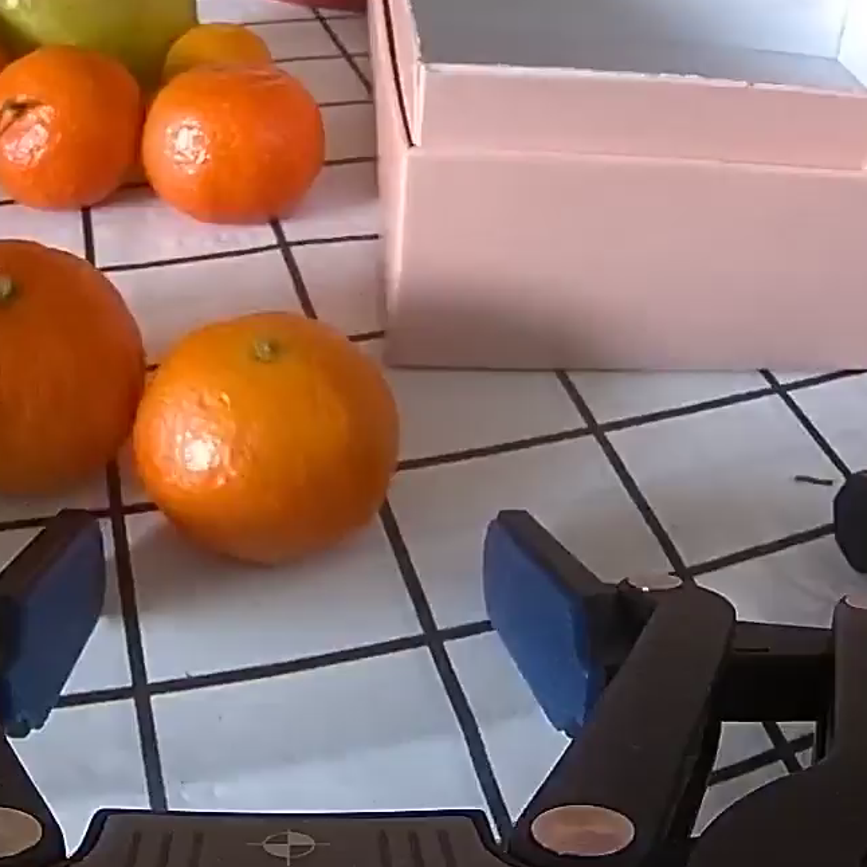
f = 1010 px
Q: Which way must the camera pan, right or left, for the small orange at (270, 427) to arrive at the middle of the frame?
A) right
B) left
A: B
Q: If this image were split down the middle into two tiles, which tile would lack the small orange at (270, 427), right or left?
A) right
B) left
A: A
